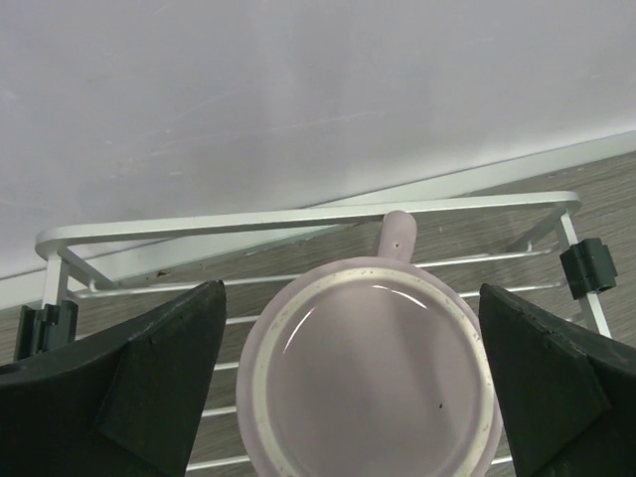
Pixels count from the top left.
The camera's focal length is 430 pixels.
**Question:** how far ahead of the gripper tips is the rack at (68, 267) along its axis
Give it in inches.
**Answer:** 2.1 in

**Question:** How far must I translate sideways so my jaws align with the rack? Give it in inches.
**Answer:** left: 6.0 in

